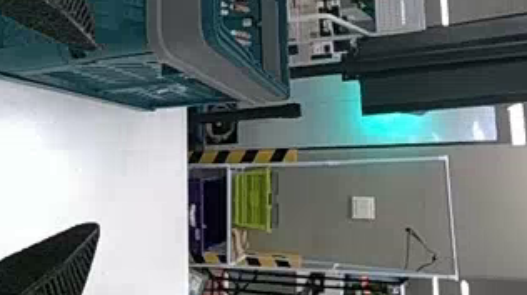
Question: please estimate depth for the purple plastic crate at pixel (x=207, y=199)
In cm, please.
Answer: roughly 209.5 cm

